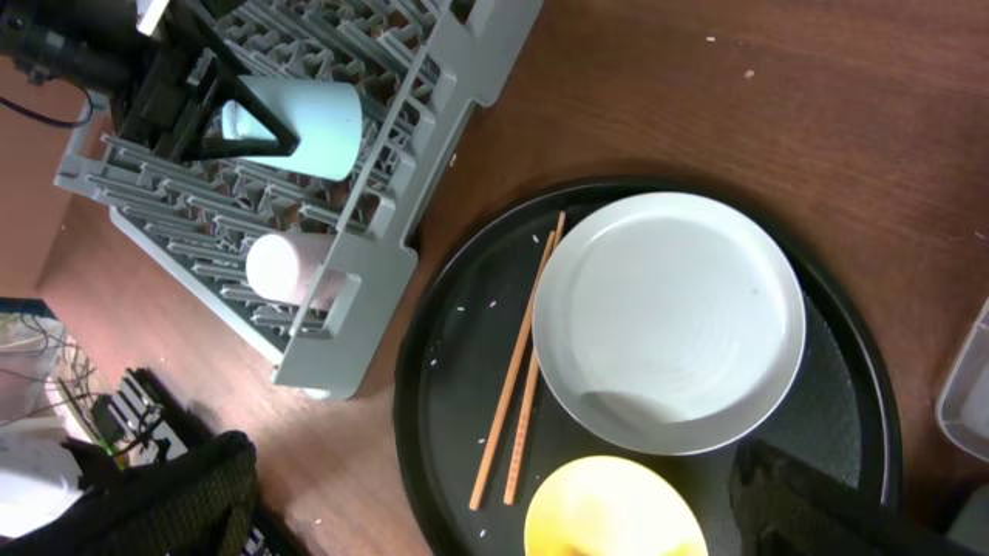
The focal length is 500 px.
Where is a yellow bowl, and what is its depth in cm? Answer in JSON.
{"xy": [606, 508], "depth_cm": 36.7}
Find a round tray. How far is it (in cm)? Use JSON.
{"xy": [832, 425], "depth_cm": 31.6}
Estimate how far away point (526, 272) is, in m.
0.427
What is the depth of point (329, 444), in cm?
50.1
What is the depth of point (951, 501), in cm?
28.7
